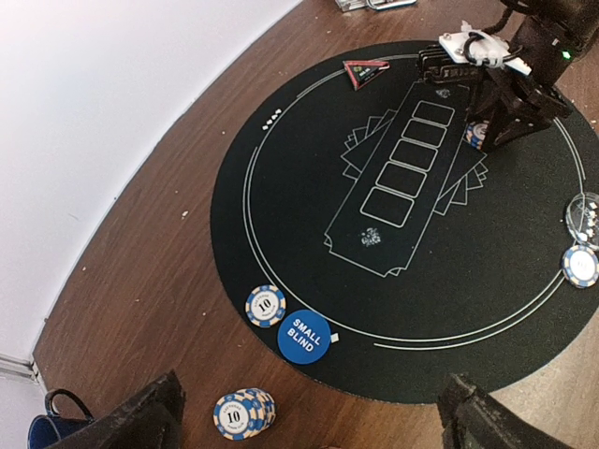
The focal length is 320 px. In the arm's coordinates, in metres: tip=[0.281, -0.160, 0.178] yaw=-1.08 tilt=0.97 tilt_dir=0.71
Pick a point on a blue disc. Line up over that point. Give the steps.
Blue disc: at (304, 332)
Where the gripper would land: (373, 394)
Error right in the image ≈ -0.058 m
Error up in the image ≈ 0.056 m
Image right, in the arm's axes = (cos(yaw), sin(yaw)) = (cos(-1.08), sin(-1.08)) = (0.471, -0.882)
Image up, in the arm's axes = (-sin(yaw), cos(yaw)) = (0.882, 0.471)
Move = error right × image right + error up × image up = -0.058 × (0.471, -0.882) + 0.056 × (0.882, 0.471) = (0.022, 0.078) m
New position = tip + move = (0.281, -0.160) + (0.022, 0.078) = (0.303, -0.082) m
Length of the move = √(0.022² + 0.078²) = 0.081 m
Lined up before the move (within 0.02 m)? 0.081 ≥ 0.02, so no
